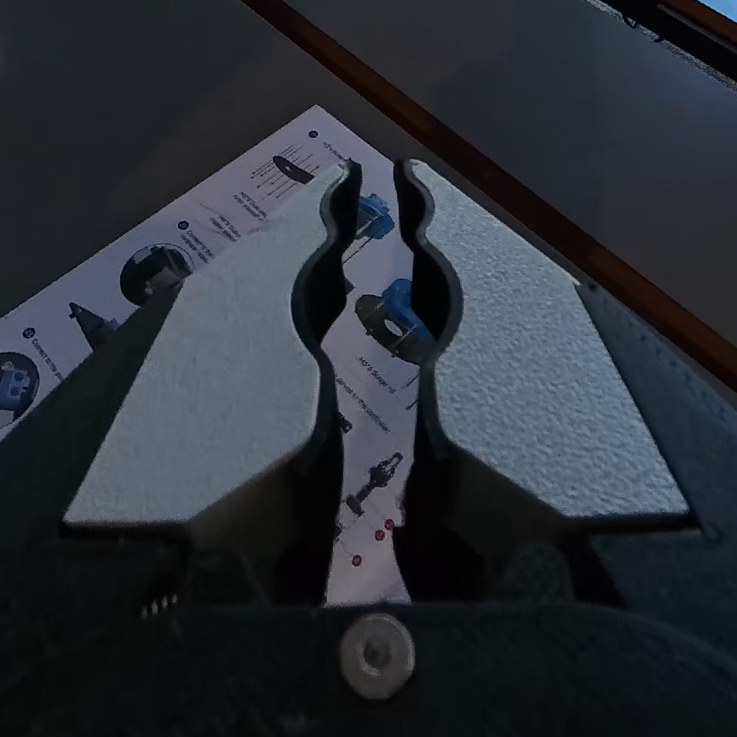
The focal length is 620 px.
Input: Tell me how far into the scene point (286, 508) sits, measured from the camera.
Output: 3.0 in
Input: Where along the depth axis is point (328, 165), counting from the camera?
Output: 13.0 in
Input: At what distance from the camera does point (30, 398) appear?
Output: 11.3 in
Input: Estimate the distance from the camera to point (275, 199).
Output: 12.7 in
Input: please estimate depth for point (220, 43)
Output: 14.0 in
Input: How far is point (275, 199) located from point (286, 508)?
Output: 10.7 in
